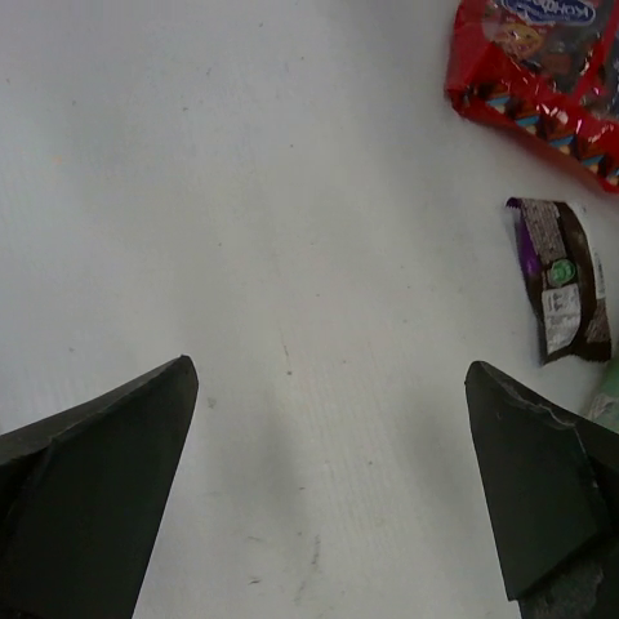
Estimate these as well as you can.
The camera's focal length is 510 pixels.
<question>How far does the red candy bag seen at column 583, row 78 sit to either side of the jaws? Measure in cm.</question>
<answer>Right: 17.1 centimeters</answer>
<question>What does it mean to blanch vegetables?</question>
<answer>Boil briefly, then chill in ice water.</answer>
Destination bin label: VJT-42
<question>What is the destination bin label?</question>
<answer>VJT-42</answer>
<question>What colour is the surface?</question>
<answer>The surface is white.</answer>
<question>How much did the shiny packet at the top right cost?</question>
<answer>Can't tell from the photo.</answer>
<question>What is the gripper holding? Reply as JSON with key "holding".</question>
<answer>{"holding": null}</answer>
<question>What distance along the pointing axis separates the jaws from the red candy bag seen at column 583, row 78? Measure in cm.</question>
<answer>27.8 centimeters</answer>
